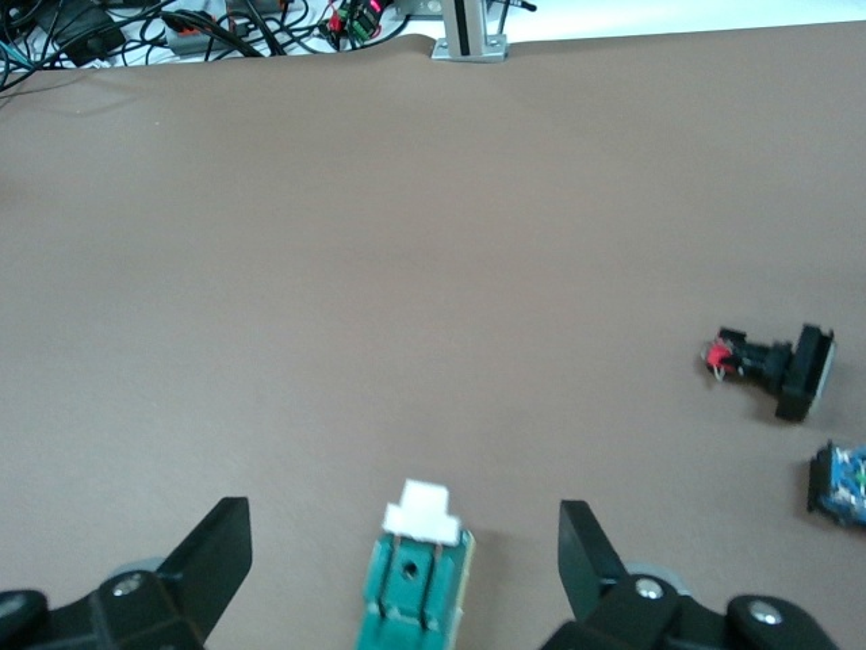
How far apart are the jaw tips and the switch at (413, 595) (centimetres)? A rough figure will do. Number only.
11
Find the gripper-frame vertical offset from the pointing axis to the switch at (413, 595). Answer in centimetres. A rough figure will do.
down 7
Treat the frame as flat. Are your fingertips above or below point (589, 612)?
above
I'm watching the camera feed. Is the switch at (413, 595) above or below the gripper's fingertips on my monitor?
below
